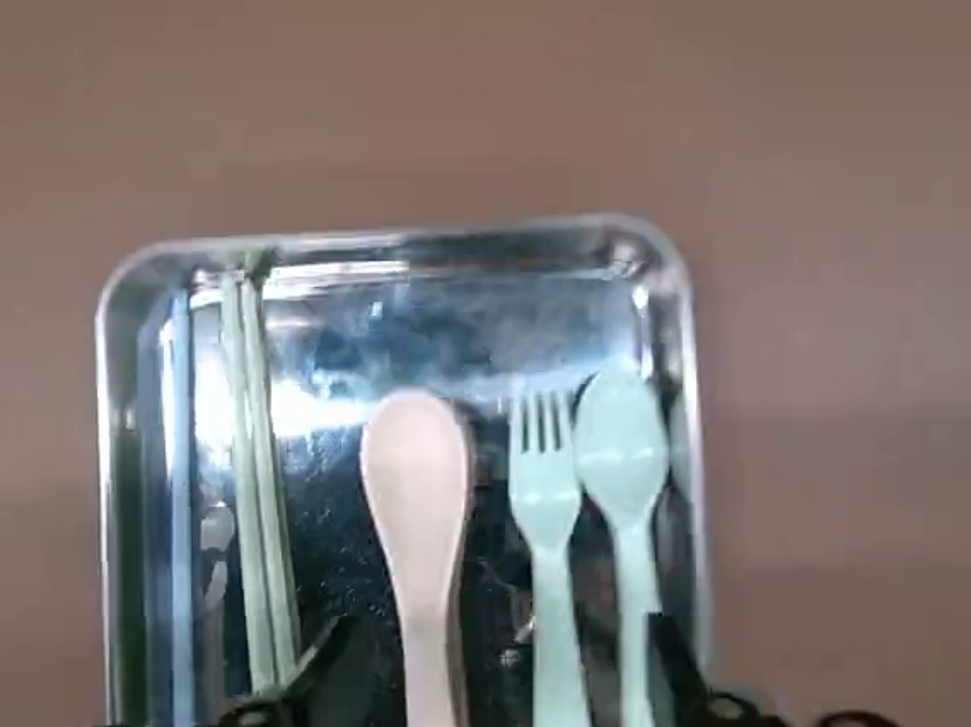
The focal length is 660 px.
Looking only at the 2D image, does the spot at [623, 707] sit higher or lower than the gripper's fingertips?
lower
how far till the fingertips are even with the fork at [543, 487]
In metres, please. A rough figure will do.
0.08 m
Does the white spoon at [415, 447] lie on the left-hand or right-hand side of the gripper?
left
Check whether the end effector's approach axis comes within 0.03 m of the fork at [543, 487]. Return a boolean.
true
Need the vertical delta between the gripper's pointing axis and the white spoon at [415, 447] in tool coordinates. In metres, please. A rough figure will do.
up 0.03 m
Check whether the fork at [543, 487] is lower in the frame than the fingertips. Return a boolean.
false
